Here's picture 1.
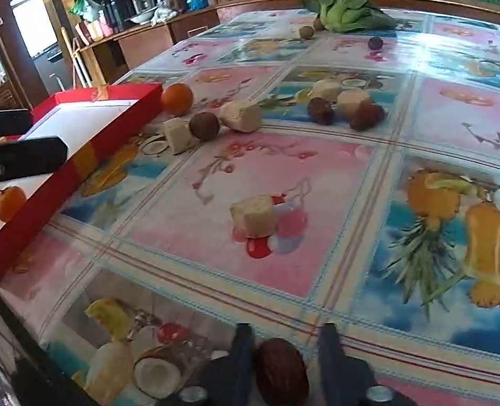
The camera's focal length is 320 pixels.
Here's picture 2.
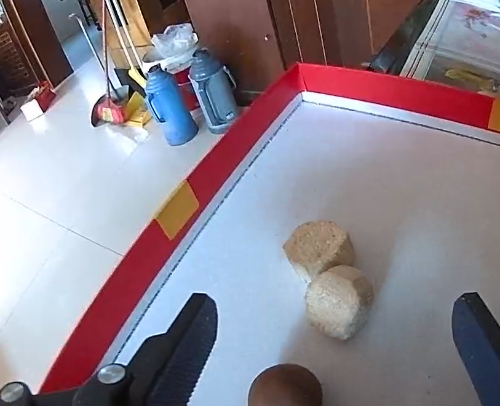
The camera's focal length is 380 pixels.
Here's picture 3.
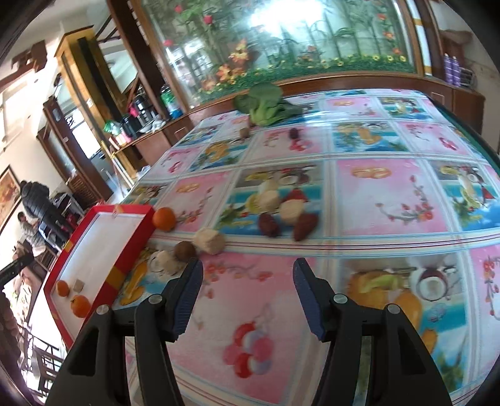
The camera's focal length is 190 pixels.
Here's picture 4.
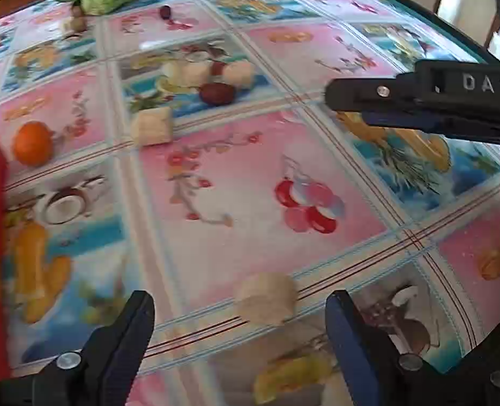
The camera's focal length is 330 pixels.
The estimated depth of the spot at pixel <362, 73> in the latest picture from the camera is 297 millimeters.
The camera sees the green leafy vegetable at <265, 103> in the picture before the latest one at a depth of 379 millimeters.
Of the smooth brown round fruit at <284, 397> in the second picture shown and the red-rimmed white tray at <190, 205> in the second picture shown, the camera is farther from the red-rimmed white tray.
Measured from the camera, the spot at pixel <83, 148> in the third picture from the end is 1983 millimeters away.
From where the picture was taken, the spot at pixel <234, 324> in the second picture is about 153 millimeters away.
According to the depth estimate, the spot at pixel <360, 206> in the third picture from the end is 175 millimeters from the camera.
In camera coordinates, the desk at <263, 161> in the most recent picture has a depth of 218 millimeters.
